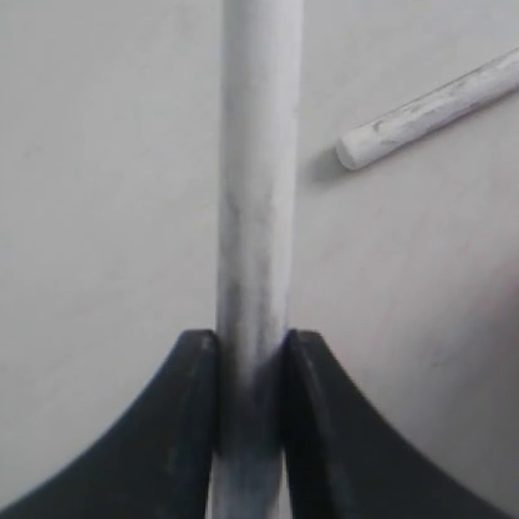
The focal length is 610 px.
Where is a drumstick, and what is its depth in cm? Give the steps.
Location: (367, 143)
Opposite edges: (490, 63), (505, 94)
Span in the image = sqrt((505 - 490)**2 + (94 - 63)**2) = 34 px
True span ~ 1.4 cm
Distance = focal length * true span / span in the image = 610 * 1.4 / 34 = 25.1 cm
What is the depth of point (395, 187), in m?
0.249
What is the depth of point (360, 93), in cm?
25.2
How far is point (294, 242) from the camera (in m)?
0.250
